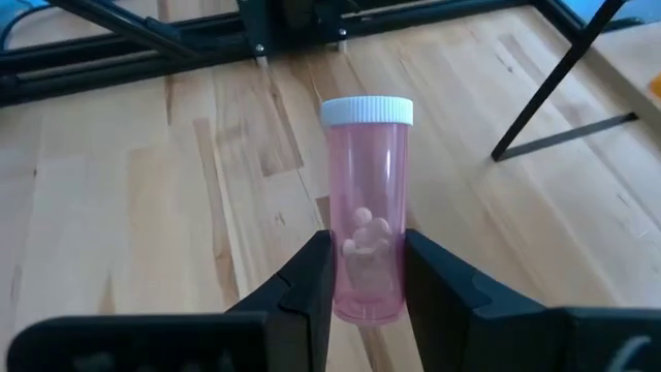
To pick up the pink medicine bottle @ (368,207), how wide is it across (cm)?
It measures about 2.2 cm.
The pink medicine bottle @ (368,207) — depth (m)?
Roughly 0.096 m from the viewpoint.
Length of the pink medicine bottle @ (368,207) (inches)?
About 2.6 in.
